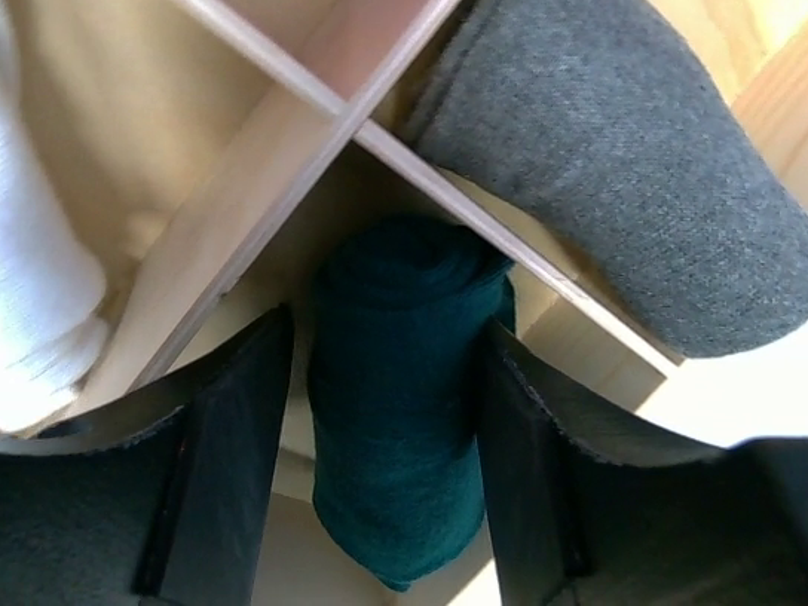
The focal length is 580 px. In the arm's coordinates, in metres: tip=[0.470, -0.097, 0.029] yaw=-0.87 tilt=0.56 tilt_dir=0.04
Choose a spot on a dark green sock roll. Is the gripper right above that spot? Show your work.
Dark green sock roll: pixel (401, 413)
Spot straight below the gripper: (378, 322)
Error right in the image ≈ -0.005 m, after correcting for the viewing angle (in raw pixels, the point is right of the landing spot)
Error up in the image ≈ -0.003 m
Image right, in the arm's axes = (cos(yaw), sin(yaw)) = (cos(-0.87), sin(-0.87)) = (0.645, -0.764)
Image up, in the arm's axes = (-sin(yaw), cos(yaw)) = (0.764, 0.645)
Move = error right · image right + error up · image up = -0.005 · (0.645, -0.764) + (-0.003) · (0.764, 0.645) = (-0.006, 0.002) m
Goal = tip + move = (0.470, -0.097) + (-0.006, 0.002) = (0.464, -0.095) m
Distance to move = √((-0.006)² + 0.002²) = 0.006 m
Lined up (within 0.02 m)? 0.006 < 0.02, so yes
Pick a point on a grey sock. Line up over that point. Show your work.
Grey sock: pixel (627, 190)
Spot straight below the gripper: (378, 322)
Error right in the image ≈ 0.045 m
Error up in the image ≈ 0.041 m
Image right, in the arm's axes = (cos(yaw), sin(yaw)) = (cos(-0.87), sin(-0.87)) = (0.645, -0.764)
Image up, in the arm's axes = (-sin(yaw), cos(yaw)) = (0.764, 0.645)
Move = error right · image right + error up · image up = 0.045 · (0.645, -0.764) + 0.041 · (0.764, 0.645) = (0.060, -0.008) m
Goal = tip + move = (0.470, -0.097) + (0.060, -0.008) = (0.530, -0.105) m
Distance to move = √(0.060² + (-0.008)²) = 0.061 m
Lined up before the move (within 0.02 m)? 0.061 ≥ 0.02, so no
